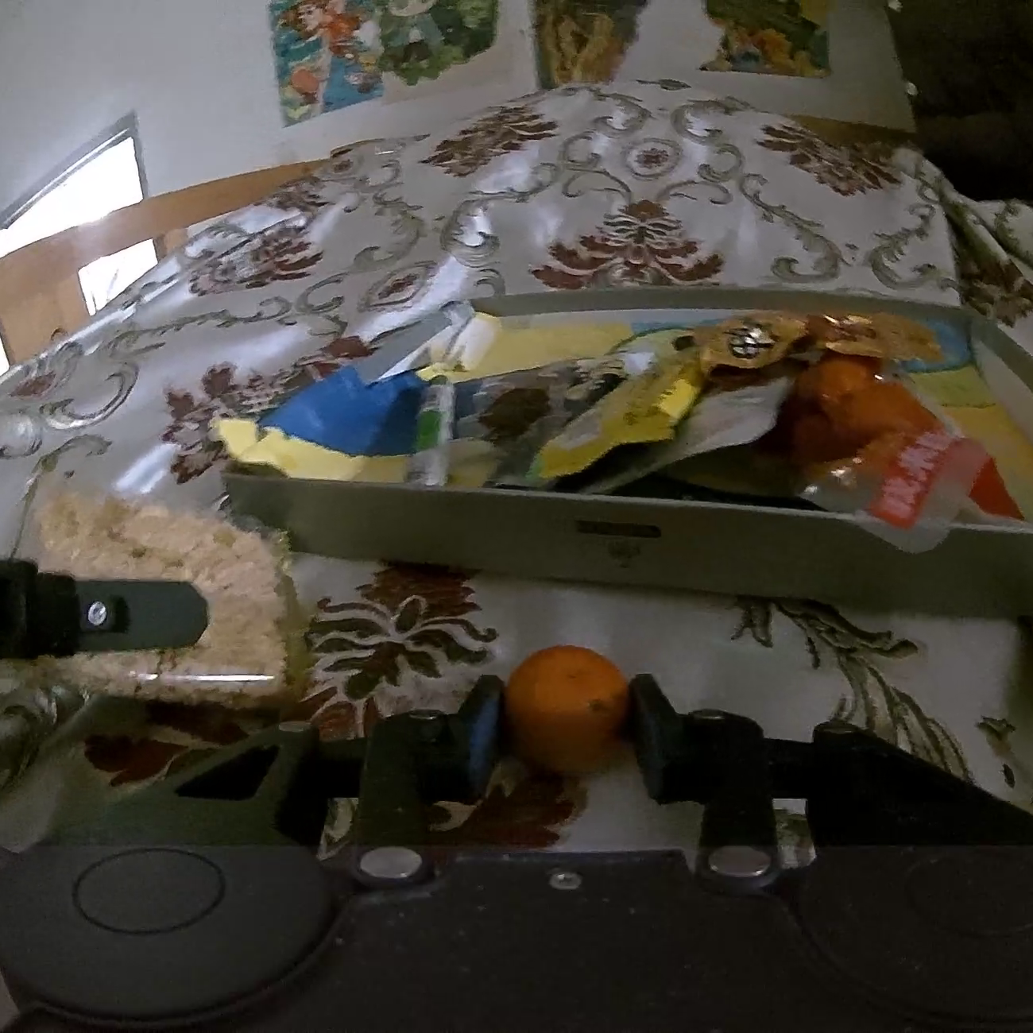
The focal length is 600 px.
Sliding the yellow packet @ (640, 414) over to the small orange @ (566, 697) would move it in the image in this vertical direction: down.
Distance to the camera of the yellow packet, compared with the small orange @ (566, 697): farther.
